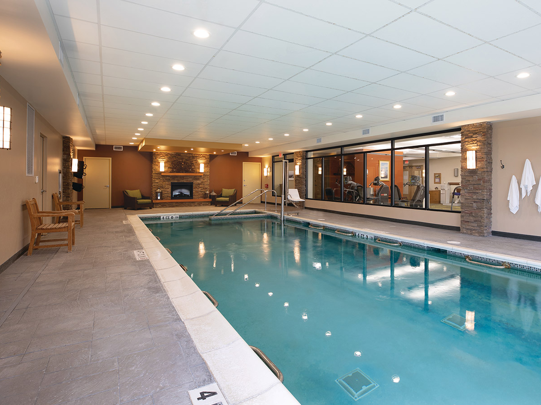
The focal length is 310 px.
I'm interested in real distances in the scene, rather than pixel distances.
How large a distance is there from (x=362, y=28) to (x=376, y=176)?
779 centimetres

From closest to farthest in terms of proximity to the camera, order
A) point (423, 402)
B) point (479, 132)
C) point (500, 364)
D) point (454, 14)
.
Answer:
point (423, 402) < point (500, 364) < point (454, 14) < point (479, 132)

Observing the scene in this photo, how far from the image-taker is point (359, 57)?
3739 millimetres

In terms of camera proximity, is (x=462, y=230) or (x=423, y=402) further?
(x=462, y=230)

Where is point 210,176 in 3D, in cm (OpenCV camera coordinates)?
(-281, -121, 1441)

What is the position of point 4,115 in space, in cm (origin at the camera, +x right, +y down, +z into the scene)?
(-241, -79, 278)

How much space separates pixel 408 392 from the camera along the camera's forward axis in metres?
2.02

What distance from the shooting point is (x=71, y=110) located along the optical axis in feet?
18.0

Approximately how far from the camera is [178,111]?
21.6 ft

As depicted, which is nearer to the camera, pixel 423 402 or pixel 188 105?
pixel 423 402

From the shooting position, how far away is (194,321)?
248cm

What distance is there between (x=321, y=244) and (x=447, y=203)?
983 cm

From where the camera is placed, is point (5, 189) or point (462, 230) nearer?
point (5, 189)

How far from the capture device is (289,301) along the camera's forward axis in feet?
11.6

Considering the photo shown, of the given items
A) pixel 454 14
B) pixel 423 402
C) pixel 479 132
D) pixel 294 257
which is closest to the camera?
pixel 423 402

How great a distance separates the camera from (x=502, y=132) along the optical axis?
6.64m

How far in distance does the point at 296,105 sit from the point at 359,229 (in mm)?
3294

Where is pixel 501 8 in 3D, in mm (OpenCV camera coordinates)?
(2018, -1695, 2725)

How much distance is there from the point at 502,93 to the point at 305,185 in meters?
7.95

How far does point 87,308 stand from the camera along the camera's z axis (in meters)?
2.71

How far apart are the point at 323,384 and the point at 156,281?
84.5 inches

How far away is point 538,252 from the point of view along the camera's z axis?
5158 millimetres

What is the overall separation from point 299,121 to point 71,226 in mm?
5356
